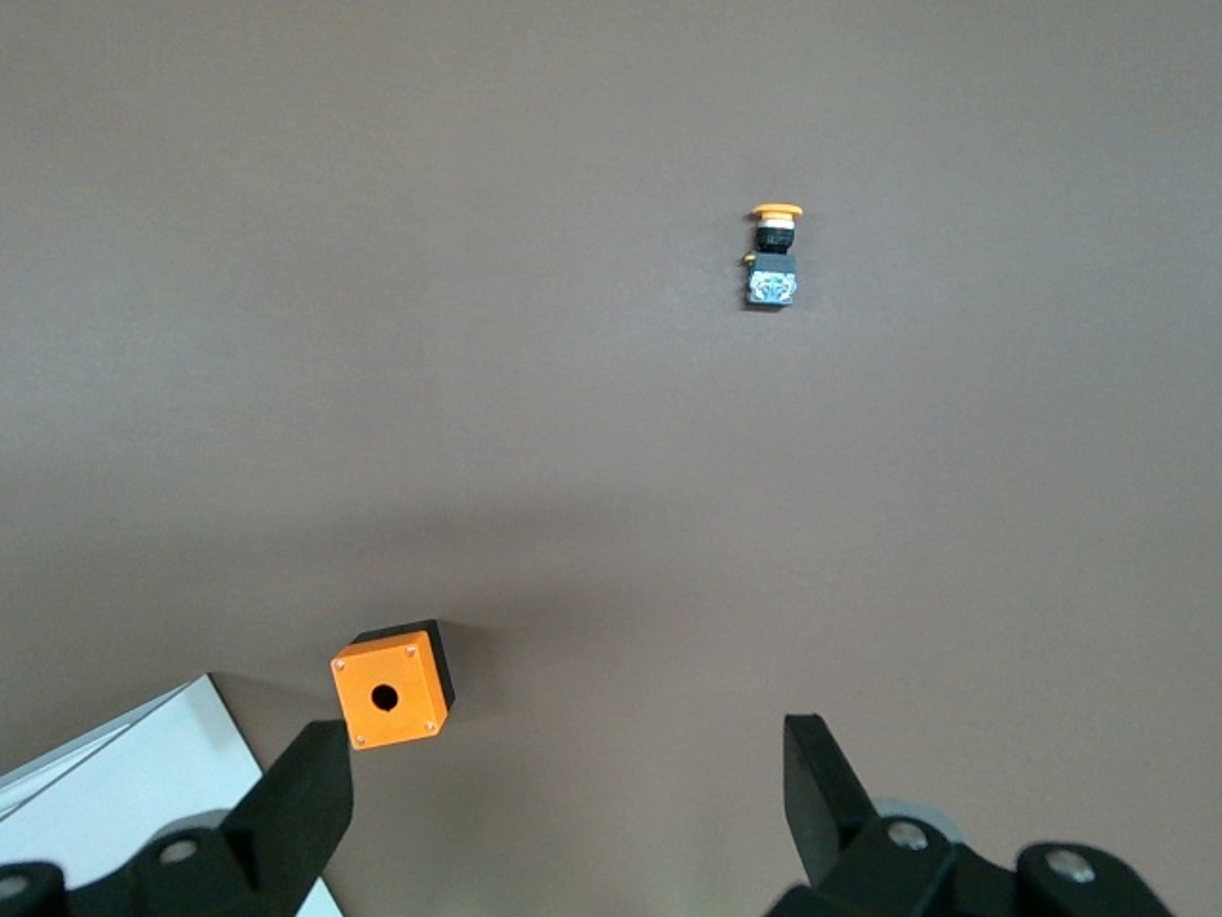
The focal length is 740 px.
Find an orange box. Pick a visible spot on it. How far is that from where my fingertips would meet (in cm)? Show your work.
Where the fingertips would meet: pixel (566, 730), depth ~ 16.4 cm
Orange box: pixel (392, 673), depth ~ 58.2 cm
Forward = object depth - fingertip depth = 58.2 - 16.4 = 41.8 cm
Right of the fingertips ~ -16.5 cm
Down from the fingertips ~ 10.7 cm
Straight-line distance = sqrt(forward**2 + right**2 + down**2) = sqrt(41.8**2 + (-16.5)**2 + 10.7**2) = 46.2 cm
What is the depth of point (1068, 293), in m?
0.602
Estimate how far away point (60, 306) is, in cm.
61.6
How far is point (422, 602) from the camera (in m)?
0.641
